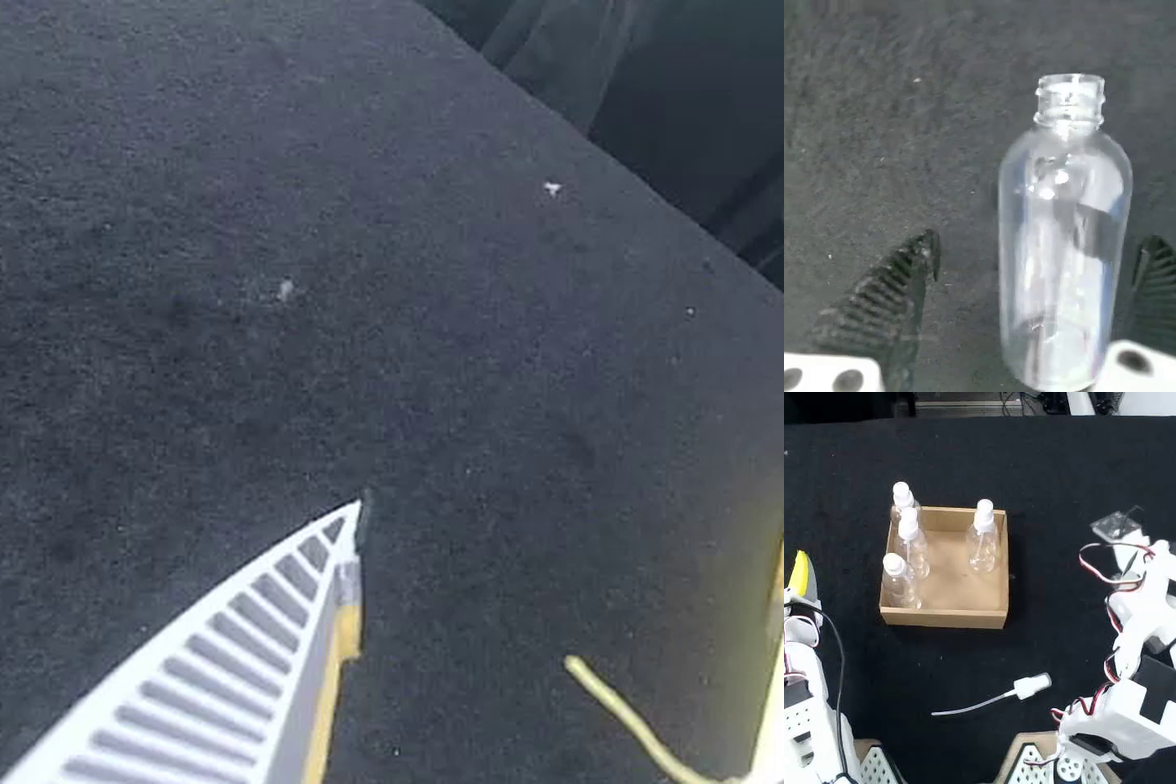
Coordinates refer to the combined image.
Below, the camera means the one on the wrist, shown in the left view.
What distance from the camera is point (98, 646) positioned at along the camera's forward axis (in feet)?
0.621

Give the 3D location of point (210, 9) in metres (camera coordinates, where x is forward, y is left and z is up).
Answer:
(0.355, 0.067, 0.141)

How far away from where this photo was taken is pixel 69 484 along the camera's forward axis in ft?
0.685

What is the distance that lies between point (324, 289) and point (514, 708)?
0.131 meters

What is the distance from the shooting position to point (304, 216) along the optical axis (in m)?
0.299

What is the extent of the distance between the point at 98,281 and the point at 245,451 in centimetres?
6.0

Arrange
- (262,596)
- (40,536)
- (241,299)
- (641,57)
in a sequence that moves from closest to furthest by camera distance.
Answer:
1. (262,596)
2. (40,536)
3. (241,299)
4. (641,57)

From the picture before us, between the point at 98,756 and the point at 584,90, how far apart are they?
59.2cm

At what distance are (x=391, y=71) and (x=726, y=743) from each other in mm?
278

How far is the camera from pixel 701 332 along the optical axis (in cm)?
35.4

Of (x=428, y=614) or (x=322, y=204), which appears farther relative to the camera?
(x=322, y=204)

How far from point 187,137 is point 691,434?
0.190 metres

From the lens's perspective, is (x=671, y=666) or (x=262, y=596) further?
(x=671, y=666)

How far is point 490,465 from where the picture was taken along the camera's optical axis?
0.863ft

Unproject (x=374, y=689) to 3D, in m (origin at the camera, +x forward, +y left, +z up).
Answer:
(0.206, 0.004, -0.064)

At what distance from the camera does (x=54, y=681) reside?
0.598 ft

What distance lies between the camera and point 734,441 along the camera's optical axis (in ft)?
1.047

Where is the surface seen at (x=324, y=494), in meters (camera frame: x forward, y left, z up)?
(0.234, 0.016, -0.025)

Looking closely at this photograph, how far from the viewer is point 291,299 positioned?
0.273 meters

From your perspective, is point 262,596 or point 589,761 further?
point 589,761

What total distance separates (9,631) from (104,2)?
22.9cm

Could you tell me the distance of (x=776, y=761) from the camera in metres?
0.081

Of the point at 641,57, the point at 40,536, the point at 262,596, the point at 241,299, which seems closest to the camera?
the point at 262,596
